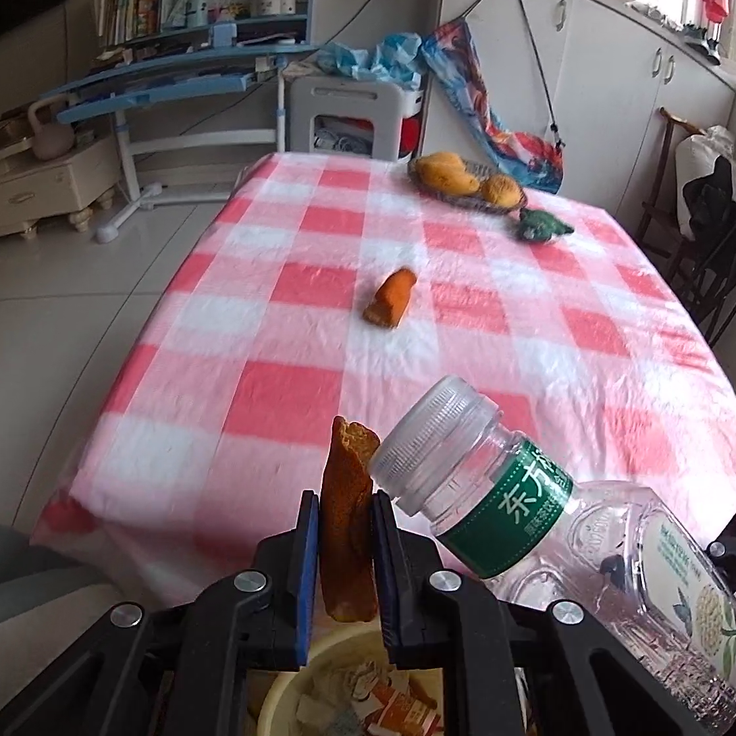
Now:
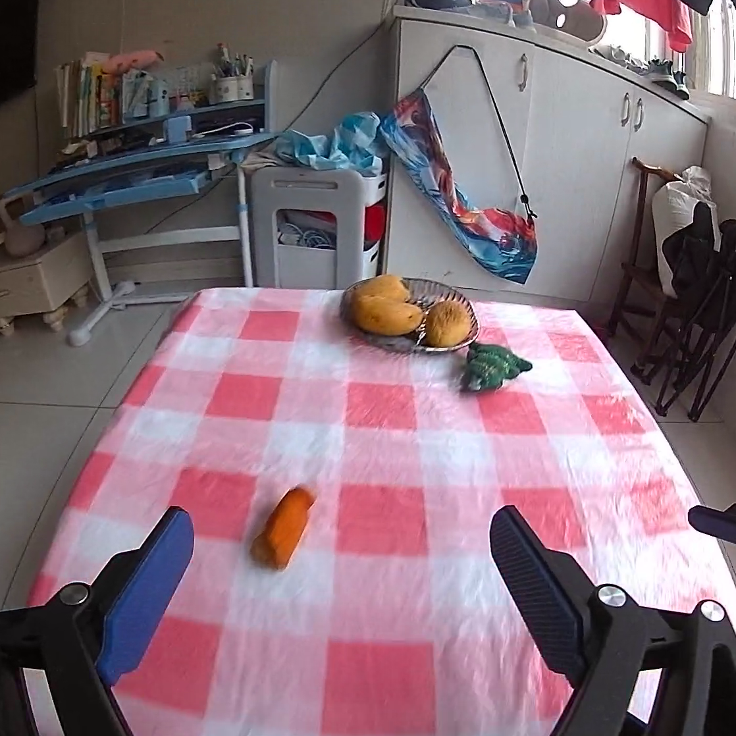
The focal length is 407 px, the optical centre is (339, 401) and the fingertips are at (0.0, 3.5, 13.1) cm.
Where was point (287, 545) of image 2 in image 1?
[399, 307]
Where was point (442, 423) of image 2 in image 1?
[505, 256]
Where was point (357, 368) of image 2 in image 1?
[428, 213]
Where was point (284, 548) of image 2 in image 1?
[396, 309]
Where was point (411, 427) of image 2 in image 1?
[480, 254]
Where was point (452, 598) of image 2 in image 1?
[536, 367]
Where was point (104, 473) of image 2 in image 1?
[205, 267]
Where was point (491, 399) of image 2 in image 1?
[541, 250]
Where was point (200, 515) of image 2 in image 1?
[308, 293]
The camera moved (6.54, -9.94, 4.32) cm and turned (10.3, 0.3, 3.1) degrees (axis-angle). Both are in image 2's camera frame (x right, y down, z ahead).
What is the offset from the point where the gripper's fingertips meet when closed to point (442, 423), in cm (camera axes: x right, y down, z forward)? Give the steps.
Match in image 1: (505, 256)
Lens distortion: too large to triangulate
Depth ≈ 32.2 cm
Right of the camera ≈ 8.4 cm
Down from the camera ≈ 1.8 cm
Offset = (right, down, depth) − fingertips = (8.4, 1.8, 32.2) − (0.0, 3.5, 13.1) = (8.4, -1.7, 19.1) cm
Is that point where the fingertips would close? no
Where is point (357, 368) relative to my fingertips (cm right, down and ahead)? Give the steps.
Match in image 1: (428, 213)
Lens distortion: too large to triangulate
Depth ≈ 37.3 cm
Right of the camera = (x − centre x) × depth / focal length = (357 − 339) × 37.3 / 407 = 1.6 cm
Down from the camera = (y − centre y) × depth / focal length = (368 − 401) × 37.3 / 407 = -3.0 cm
Offset = (right, down, depth) − fingertips = (1.6, -3.0, 37.3) − (0.0, 3.5, 13.1) = (1.6, -6.5, 24.2) cm
Is that point where the fingertips would close? no
